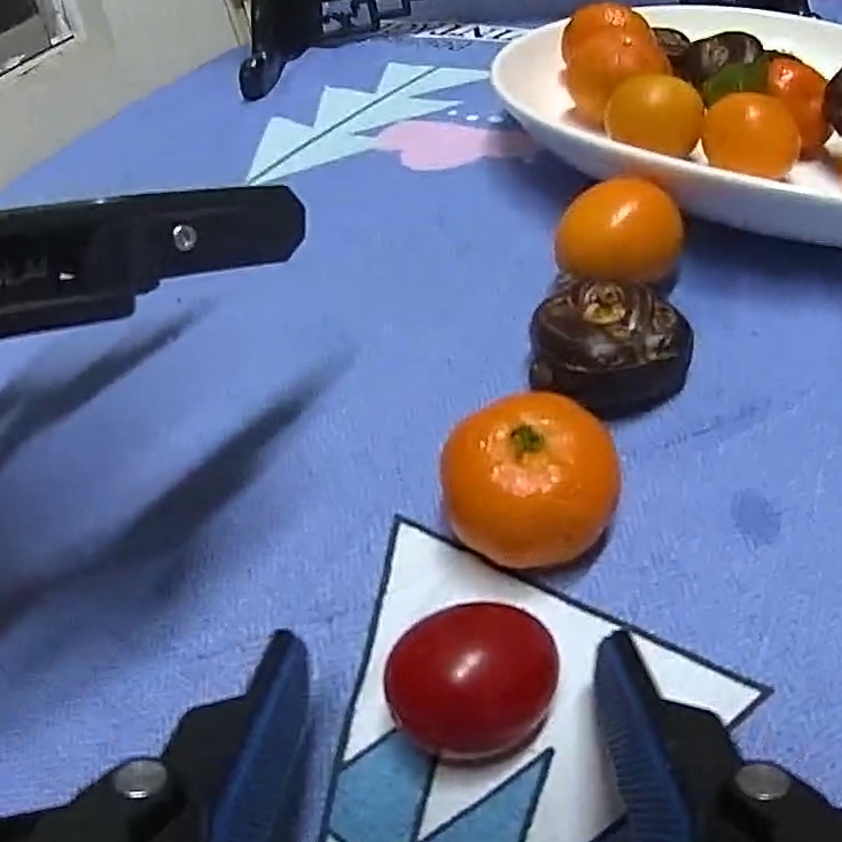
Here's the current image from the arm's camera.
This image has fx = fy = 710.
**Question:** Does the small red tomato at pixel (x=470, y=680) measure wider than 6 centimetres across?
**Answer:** no

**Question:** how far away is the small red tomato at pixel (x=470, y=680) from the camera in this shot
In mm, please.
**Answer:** It's roughly 113 millimetres from the lens.

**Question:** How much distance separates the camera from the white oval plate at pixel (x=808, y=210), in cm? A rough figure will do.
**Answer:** 18 centimetres, roughly.

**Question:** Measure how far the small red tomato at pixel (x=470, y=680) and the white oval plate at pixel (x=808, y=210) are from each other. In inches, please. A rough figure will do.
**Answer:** Estimated: 6 inches.

